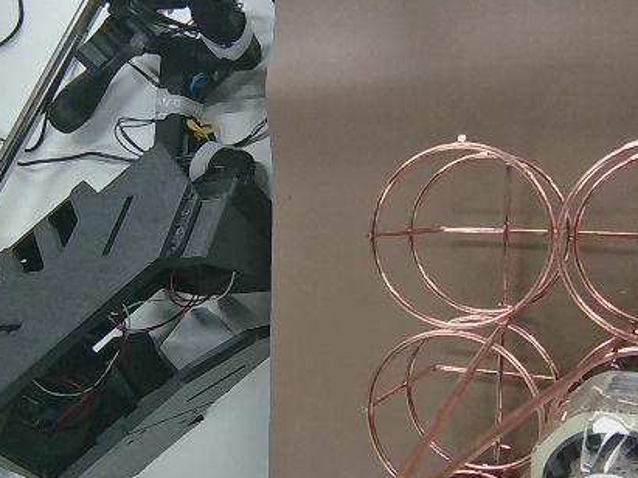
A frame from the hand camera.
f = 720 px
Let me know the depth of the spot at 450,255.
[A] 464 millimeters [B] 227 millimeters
[A] 464 millimeters
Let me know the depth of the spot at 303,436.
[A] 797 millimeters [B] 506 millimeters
[B] 506 millimeters
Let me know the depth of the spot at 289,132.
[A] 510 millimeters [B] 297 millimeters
[A] 510 millimeters
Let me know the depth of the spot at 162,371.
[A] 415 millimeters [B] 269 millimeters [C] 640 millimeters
[C] 640 millimeters
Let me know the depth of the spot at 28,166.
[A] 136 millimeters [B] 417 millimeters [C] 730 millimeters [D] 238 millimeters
[C] 730 millimeters
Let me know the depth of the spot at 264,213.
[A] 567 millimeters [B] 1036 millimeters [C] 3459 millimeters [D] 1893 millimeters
[A] 567 millimeters
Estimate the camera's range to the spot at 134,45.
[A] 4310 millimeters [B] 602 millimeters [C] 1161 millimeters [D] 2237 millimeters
[B] 602 millimeters
